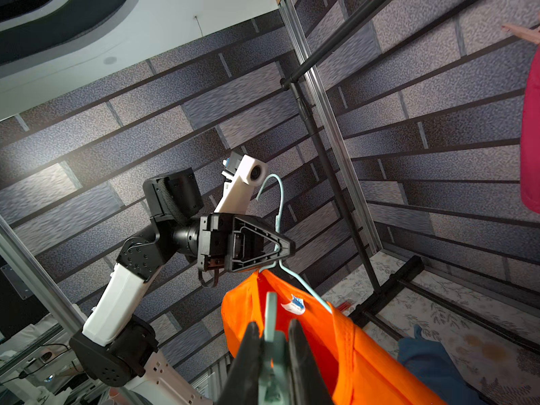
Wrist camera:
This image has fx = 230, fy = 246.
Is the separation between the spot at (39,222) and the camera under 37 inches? yes
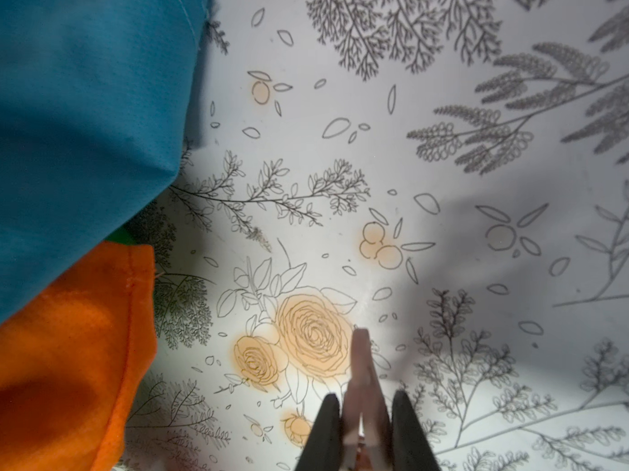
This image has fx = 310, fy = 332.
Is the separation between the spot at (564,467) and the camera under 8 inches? yes
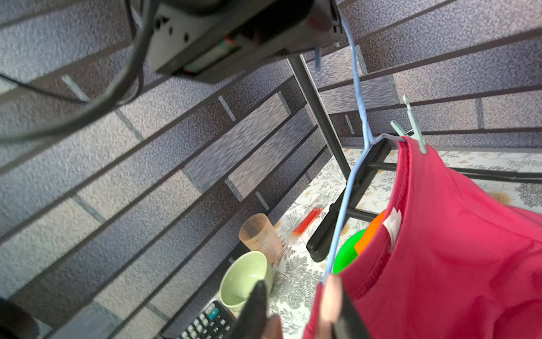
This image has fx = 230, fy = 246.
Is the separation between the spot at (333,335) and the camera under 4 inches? yes
